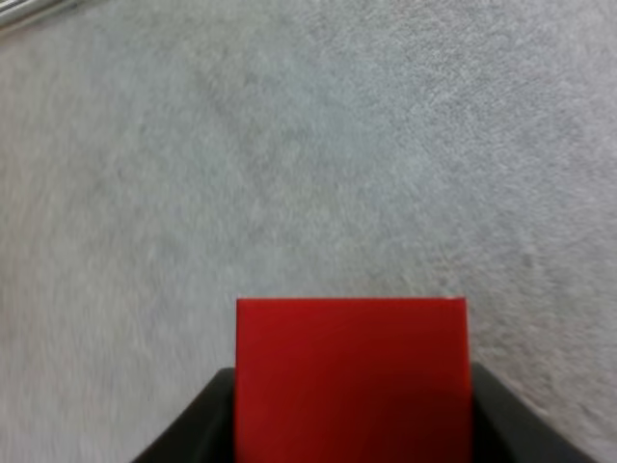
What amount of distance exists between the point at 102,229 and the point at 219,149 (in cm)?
8.2

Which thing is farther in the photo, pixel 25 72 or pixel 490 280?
pixel 25 72

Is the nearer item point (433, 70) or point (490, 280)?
point (490, 280)

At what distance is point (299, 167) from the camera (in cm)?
34.4

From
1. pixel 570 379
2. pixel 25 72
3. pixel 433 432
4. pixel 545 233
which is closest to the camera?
pixel 433 432

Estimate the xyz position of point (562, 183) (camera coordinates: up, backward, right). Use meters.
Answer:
(0.032, -0.330, 0.138)

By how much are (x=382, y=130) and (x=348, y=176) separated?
0.035m

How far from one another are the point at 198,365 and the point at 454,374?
0.230 m

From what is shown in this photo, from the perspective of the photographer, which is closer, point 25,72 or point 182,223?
point 182,223

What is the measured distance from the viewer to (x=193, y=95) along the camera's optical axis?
1.200 feet

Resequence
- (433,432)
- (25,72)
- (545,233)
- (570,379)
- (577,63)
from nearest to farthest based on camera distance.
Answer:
(433,432) < (570,379) < (545,233) < (577,63) < (25,72)

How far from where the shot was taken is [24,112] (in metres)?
0.369

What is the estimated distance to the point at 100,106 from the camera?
36.7 cm

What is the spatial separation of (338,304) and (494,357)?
22.3cm

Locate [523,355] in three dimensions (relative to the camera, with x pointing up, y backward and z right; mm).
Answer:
(-58, -301, 106)

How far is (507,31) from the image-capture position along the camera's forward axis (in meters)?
0.366

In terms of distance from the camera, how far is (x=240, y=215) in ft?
1.104

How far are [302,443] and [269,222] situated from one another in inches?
9.61

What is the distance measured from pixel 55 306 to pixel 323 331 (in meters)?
0.268

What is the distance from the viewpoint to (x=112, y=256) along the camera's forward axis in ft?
1.092

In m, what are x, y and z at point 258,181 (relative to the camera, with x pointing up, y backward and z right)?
(0.034, -0.343, -0.033)

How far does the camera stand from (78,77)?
1.233 feet

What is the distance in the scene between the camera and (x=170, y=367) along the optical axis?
1.015 ft
